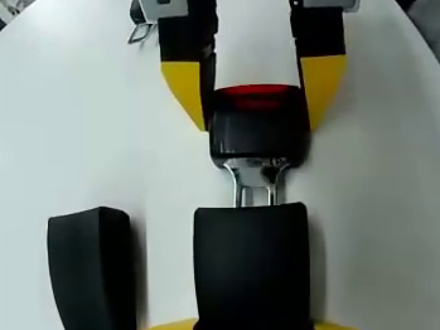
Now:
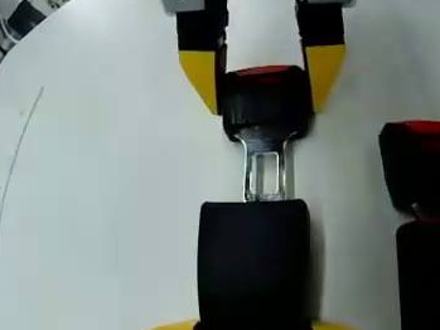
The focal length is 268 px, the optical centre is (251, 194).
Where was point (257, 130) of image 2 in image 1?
moved
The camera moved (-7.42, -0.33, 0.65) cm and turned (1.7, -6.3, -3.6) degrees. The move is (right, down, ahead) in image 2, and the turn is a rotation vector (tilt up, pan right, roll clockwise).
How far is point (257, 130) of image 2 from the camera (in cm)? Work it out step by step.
Same point in image 1: it moved, so can't triangulate
Estimated depth ≈ 14.8 cm
